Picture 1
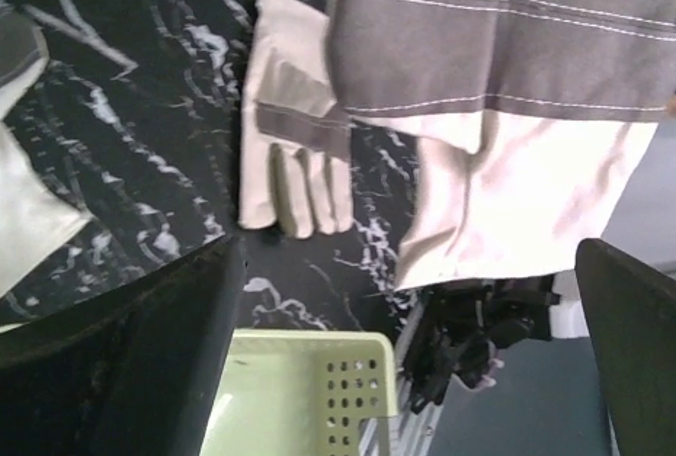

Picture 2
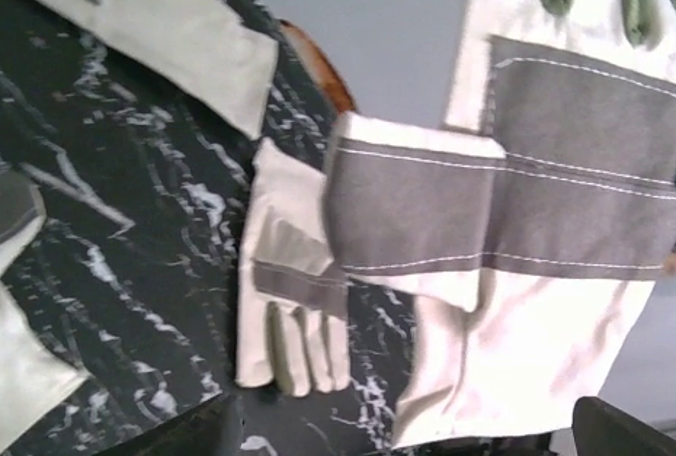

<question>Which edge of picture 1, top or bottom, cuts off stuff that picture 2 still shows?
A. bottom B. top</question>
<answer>B</answer>
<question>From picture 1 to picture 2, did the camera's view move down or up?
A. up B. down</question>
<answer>A</answer>
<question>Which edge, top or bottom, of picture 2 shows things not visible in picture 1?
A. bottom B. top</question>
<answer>B</answer>
